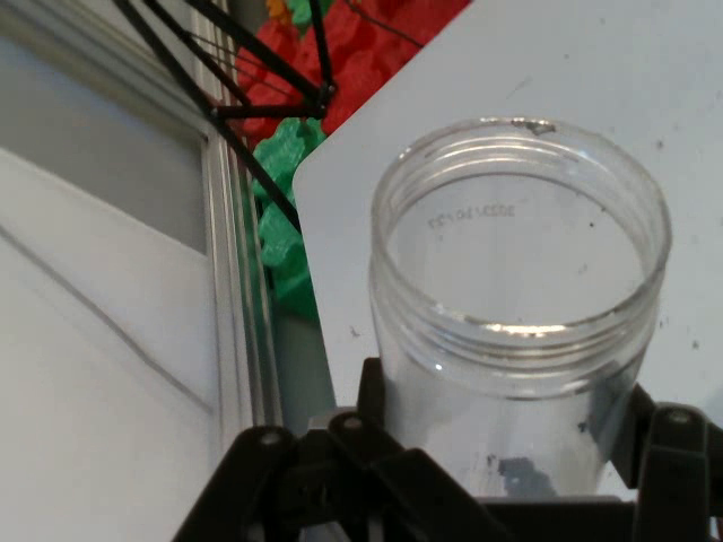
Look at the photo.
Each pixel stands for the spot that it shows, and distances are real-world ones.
Point [206, 269] and point [137, 223] are eleven centimetres apart.
The distance between the lens and point [33, 119] is eighty-eight centimetres.
The z-distance from the camera to point [44, 72] is ninety-five centimetres.
